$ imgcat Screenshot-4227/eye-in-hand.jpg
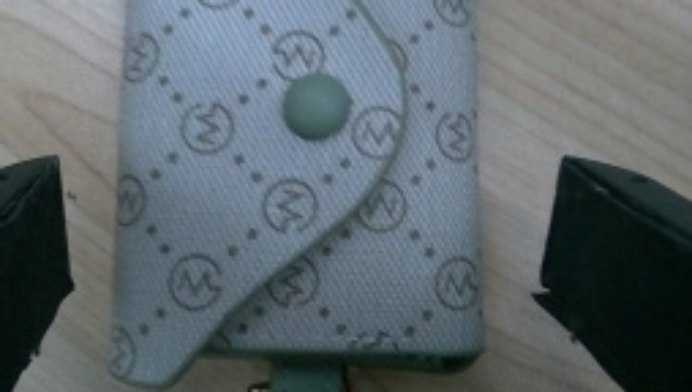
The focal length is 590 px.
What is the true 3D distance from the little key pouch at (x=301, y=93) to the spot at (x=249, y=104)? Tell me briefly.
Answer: It's about 0.8cm.
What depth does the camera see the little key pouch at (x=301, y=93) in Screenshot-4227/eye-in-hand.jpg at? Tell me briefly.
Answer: Approximately 9.2cm.
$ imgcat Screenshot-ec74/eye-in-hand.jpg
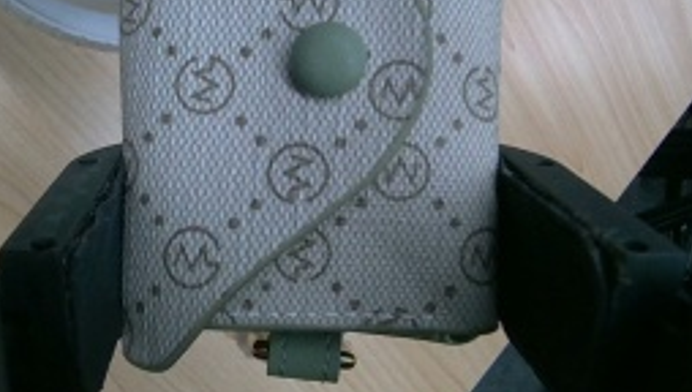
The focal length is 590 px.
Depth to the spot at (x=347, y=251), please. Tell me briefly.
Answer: The camera is 8.6cm from the spot at (x=347, y=251).
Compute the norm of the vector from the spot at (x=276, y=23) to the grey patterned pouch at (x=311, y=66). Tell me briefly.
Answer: Straight line: 0.8cm.
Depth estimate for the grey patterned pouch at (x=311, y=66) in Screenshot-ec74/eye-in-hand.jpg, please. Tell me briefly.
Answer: It's about 8.0cm away.
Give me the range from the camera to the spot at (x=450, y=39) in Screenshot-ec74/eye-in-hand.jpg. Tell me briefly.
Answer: Somewhere near 8.4cm.
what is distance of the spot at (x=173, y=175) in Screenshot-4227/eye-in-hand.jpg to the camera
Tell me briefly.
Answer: Around 9.1cm.
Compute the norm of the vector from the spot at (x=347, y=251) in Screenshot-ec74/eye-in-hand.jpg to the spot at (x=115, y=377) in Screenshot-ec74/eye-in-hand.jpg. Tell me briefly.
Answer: They're about 20.4cm apart.
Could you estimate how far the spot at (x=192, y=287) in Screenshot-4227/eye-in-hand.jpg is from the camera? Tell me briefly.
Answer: The camera is 9.1cm from the spot at (x=192, y=287) in Screenshot-4227/eye-in-hand.jpg.
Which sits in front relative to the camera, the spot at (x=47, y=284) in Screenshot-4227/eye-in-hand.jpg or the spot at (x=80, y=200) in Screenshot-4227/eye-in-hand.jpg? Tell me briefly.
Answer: The spot at (x=47, y=284) in Screenshot-4227/eye-in-hand.jpg sits closer.
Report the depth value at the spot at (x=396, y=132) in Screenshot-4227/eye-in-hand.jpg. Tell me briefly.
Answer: Estimated at 9.5cm.
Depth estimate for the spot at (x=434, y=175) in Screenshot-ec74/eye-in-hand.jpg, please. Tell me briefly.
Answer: 8.6cm.
